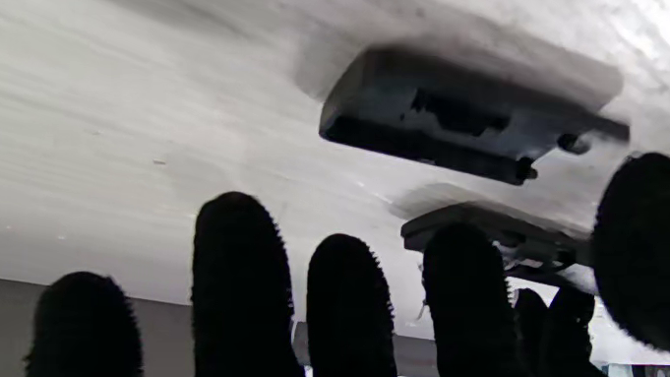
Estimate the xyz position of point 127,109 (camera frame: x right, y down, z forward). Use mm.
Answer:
(-49, -18, 139)

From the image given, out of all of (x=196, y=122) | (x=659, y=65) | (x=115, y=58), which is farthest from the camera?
(x=196, y=122)

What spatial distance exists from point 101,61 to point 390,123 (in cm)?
6.0

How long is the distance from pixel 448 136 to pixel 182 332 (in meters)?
0.451

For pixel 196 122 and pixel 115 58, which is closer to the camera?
pixel 115 58

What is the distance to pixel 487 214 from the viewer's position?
181 millimetres

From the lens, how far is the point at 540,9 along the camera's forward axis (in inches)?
3.46

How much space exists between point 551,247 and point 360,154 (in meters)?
0.087

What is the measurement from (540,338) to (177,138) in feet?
0.580

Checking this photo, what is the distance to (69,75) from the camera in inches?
4.96

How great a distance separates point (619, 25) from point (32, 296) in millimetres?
481

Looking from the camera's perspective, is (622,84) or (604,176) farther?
(604,176)

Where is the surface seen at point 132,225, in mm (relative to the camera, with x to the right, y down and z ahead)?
(-87, 17, 246)

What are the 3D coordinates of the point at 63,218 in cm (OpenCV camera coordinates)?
(-11.4, 1.4, 24.2)

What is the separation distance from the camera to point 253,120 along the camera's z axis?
0.137 metres

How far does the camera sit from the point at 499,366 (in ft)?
0.312

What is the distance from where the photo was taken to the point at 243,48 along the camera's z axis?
109mm

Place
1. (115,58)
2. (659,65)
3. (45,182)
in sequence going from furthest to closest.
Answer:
(45,182) → (115,58) → (659,65)

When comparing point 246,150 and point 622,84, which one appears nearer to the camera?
point 622,84

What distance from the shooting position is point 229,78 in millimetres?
120

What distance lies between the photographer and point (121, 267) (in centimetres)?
34.7

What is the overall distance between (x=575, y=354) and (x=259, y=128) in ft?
0.563

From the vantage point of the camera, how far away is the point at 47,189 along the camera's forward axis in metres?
0.207
